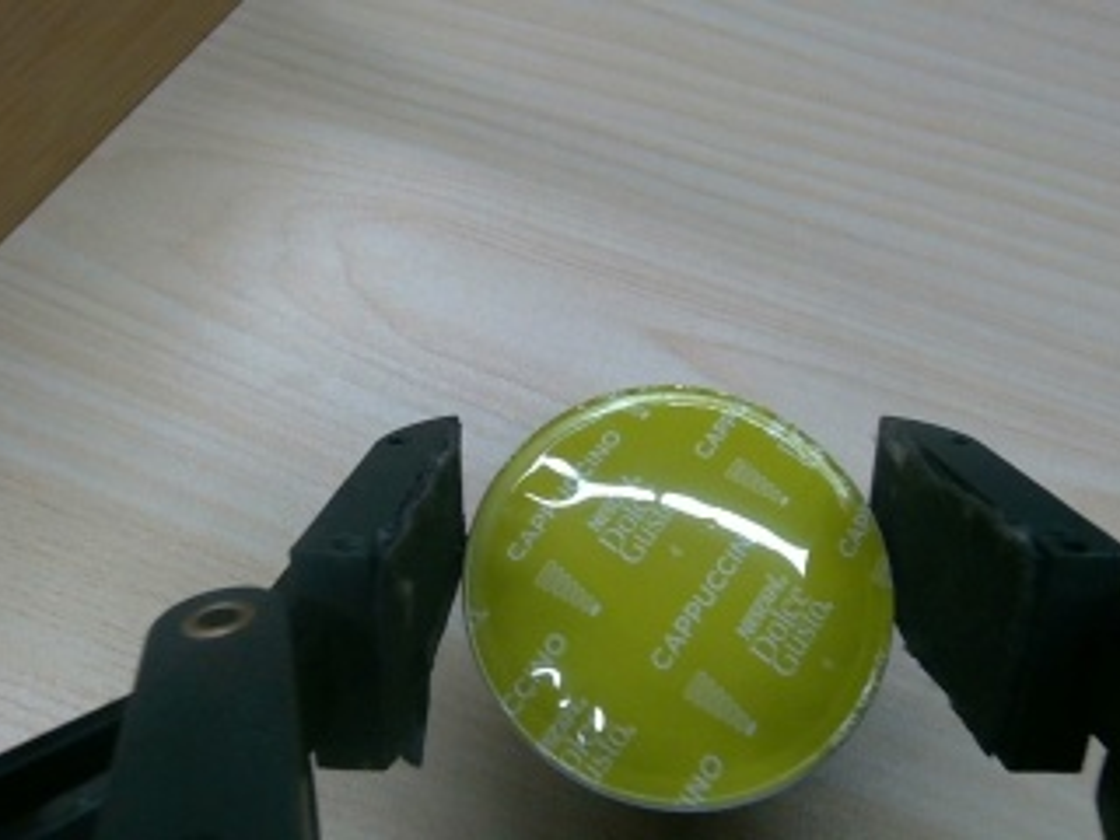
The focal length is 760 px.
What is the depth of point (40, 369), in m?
0.141
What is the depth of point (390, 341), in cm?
15.0
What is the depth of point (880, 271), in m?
0.166
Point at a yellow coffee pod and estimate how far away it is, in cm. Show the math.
Location: (677, 586)
Opposite edges: (467, 598), (890, 598)
Size in the image = 890 - 467 = 423 px
True size: about 4.4 cm
Depth = focal length * true size / size in the image = 760 * 4.4 / 423 = 7.9 cm
